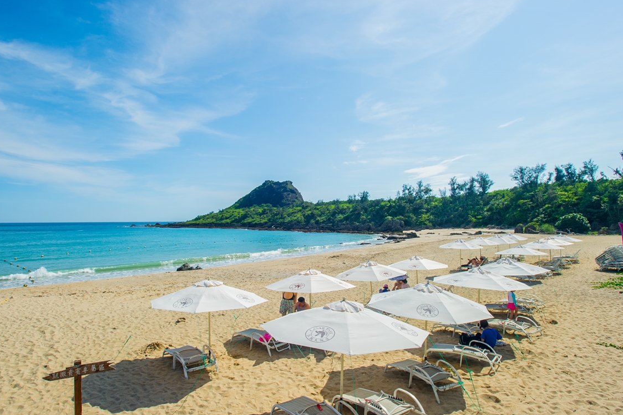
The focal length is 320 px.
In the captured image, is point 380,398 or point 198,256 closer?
point 380,398

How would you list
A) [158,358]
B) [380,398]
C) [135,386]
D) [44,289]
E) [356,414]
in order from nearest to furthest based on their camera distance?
1. [356,414]
2. [380,398]
3. [135,386]
4. [158,358]
5. [44,289]

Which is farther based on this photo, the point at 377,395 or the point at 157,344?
the point at 157,344

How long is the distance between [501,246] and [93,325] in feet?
103

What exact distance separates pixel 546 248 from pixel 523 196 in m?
50.6

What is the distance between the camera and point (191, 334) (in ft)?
29.5

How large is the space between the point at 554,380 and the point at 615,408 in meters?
0.92

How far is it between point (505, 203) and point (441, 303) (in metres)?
64.1

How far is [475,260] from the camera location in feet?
57.9

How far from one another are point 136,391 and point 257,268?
18221 millimetres

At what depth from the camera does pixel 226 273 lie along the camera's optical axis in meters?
21.8

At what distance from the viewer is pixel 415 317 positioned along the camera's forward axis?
5468 millimetres

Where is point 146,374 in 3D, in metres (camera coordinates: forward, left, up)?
(6.58, 3.46, -3.48)

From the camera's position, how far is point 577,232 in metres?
41.3

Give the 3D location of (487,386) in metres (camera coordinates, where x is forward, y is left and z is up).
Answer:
(6.06, -3.19, -3.27)

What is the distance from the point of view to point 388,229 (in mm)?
73565

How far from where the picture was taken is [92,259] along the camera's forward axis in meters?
31.2

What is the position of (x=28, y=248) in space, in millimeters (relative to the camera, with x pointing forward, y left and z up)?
(40895, 37408, -5491)

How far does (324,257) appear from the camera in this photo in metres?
30.1

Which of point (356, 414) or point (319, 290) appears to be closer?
point (356, 414)

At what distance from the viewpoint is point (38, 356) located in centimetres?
748

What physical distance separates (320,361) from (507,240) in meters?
15.5

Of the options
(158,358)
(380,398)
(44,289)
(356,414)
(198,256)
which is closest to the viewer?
(356,414)
